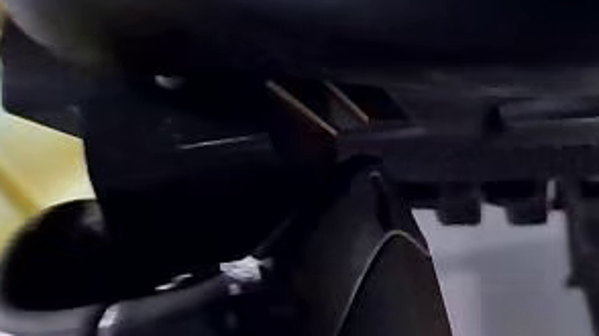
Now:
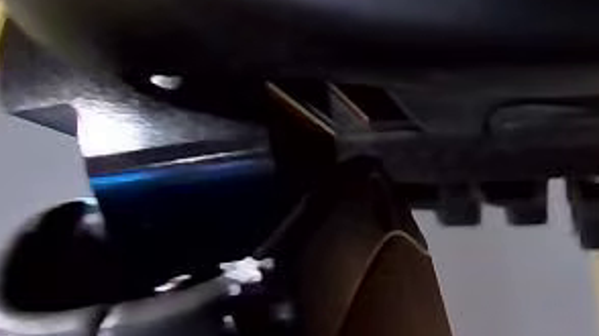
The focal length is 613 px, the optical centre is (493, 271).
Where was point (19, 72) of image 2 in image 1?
on the gripper
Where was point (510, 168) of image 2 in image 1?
on the gripper
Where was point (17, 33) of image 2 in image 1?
on the gripper
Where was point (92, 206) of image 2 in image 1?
on the gripper
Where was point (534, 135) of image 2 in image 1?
on the gripper
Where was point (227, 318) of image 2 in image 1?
on the gripper
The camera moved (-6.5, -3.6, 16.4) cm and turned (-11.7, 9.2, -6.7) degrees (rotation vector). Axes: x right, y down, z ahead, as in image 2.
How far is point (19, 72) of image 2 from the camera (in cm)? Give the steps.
Match in image 1: it moves with the camera, so can't triangulate
Estimated depth: about 6.4 cm
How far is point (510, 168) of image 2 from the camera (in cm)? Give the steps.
Match in image 1: it moves with the camera, so can't triangulate
Estimated depth: about 8.1 cm
